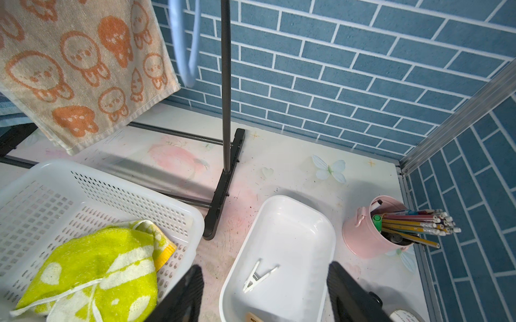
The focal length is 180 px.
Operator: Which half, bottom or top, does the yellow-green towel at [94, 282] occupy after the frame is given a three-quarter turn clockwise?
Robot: bottom
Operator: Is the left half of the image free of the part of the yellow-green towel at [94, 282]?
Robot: no
